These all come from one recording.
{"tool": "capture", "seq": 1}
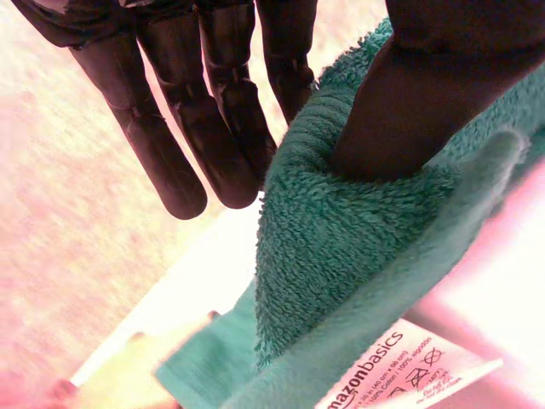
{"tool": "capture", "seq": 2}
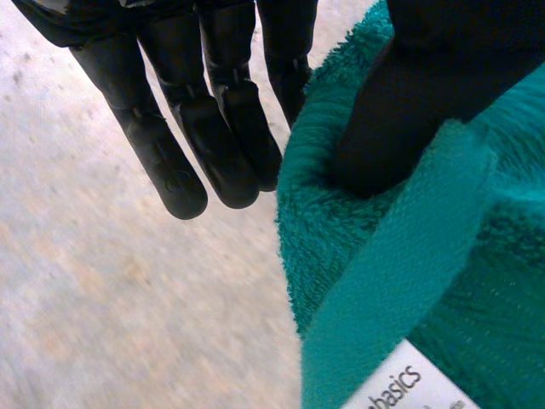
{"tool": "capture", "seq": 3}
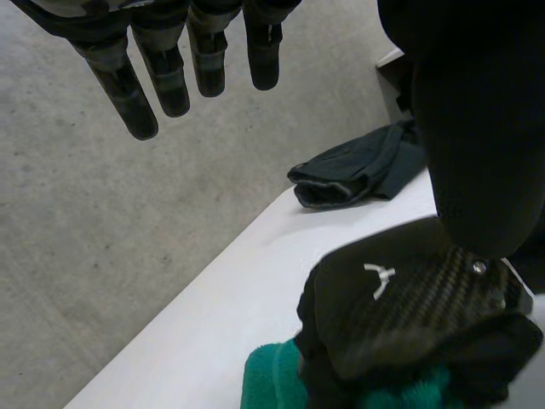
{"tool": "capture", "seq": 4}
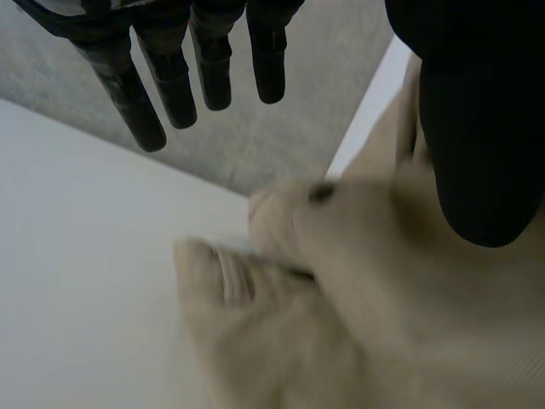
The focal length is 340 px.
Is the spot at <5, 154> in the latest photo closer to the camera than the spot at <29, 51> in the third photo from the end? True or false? true
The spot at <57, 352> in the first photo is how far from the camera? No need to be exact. roughly 63 centimeters
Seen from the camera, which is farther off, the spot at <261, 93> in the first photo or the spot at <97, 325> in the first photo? the spot at <261, 93> in the first photo
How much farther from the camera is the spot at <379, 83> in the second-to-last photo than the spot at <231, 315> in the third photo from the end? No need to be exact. 112 centimeters
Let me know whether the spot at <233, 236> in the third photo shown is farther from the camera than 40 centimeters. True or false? true
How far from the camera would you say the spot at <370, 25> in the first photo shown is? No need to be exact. roughly 86 centimeters
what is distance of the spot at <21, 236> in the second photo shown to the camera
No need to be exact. roughly 50 centimeters
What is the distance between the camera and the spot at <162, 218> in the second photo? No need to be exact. roughly 53 centimeters
